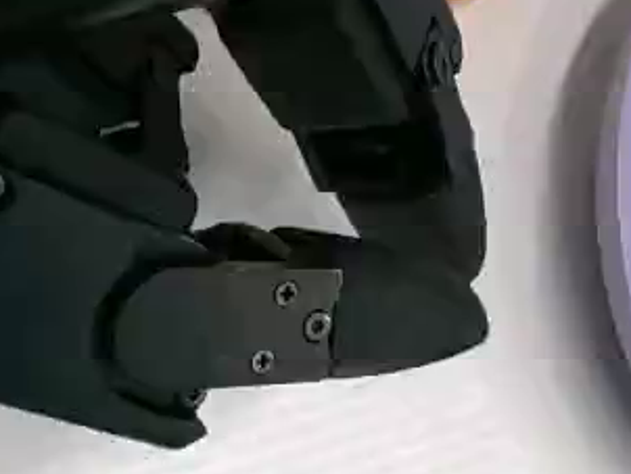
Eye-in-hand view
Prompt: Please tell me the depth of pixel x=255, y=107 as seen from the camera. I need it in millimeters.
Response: Close to 196 mm.

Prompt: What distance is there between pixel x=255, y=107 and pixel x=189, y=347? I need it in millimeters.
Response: My estimate is 111 mm.

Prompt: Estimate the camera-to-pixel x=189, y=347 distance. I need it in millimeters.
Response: Pixel x=189, y=347 sits about 94 mm away.

